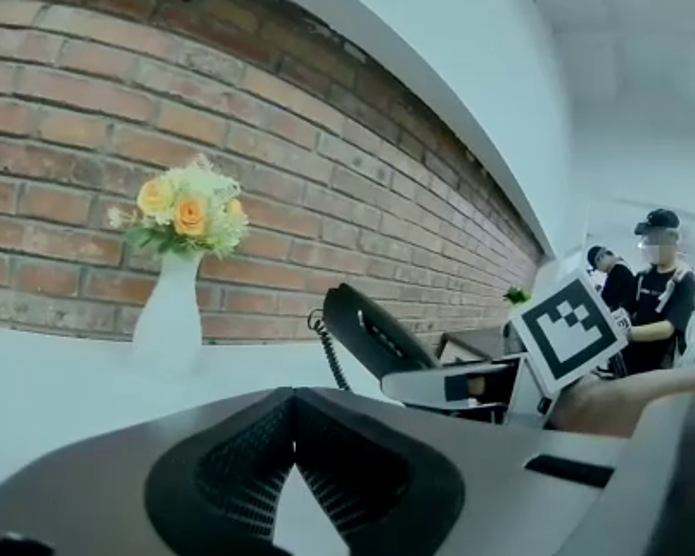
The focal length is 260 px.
A string stretched from the telephone at pixel (377,335) to the point at (80,190) would measure 44.7 centimeters.
Measured from the camera, the point at (293,351) is 54.9 centimeters away.
The z-distance from the camera to the point at (336,294) is 30.0 centimeters.
In the real scene, the point at (433,306) and the point at (336,294) are separated by 76.2 centimeters, point to point.
Measured from the camera, the telephone at pixel (377,335) is 27.2 centimeters away.
